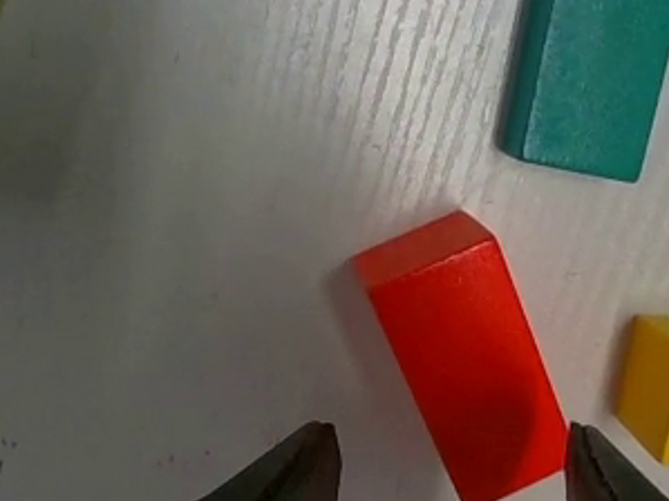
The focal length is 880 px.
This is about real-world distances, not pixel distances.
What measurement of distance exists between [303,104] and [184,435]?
69 mm

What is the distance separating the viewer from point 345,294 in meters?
0.177

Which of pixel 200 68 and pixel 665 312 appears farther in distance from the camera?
pixel 665 312

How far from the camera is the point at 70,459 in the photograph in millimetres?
179

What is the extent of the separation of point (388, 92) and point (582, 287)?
0.189 feet

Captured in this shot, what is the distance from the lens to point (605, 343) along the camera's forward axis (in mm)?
185

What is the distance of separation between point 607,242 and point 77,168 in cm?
10.3

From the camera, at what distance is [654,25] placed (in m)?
0.158

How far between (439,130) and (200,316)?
58mm

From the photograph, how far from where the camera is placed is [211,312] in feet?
0.575

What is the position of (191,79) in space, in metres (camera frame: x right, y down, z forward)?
(-0.024, -0.030, 0.165)

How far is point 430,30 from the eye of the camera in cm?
16.7

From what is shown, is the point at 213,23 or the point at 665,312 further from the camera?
the point at 665,312

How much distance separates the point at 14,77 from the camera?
0.163 m

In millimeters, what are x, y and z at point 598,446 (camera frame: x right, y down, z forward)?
(40, 30, 127)

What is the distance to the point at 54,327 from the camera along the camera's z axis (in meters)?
0.173

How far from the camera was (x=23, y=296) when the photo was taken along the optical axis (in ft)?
0.561

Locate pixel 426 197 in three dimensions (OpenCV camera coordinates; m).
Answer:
(0.018, -0.010, 0.174)

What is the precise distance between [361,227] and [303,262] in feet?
0.044

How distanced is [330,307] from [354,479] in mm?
39
